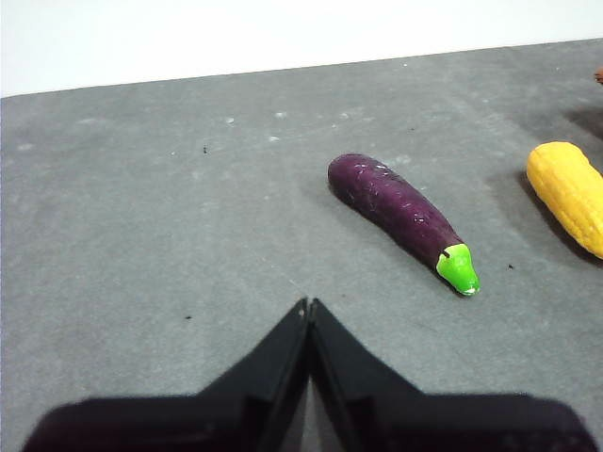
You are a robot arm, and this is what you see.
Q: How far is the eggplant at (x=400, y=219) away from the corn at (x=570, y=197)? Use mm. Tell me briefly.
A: Somewhere around 122 mm.
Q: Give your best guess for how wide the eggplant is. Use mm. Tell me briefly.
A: Just about 39 mm.
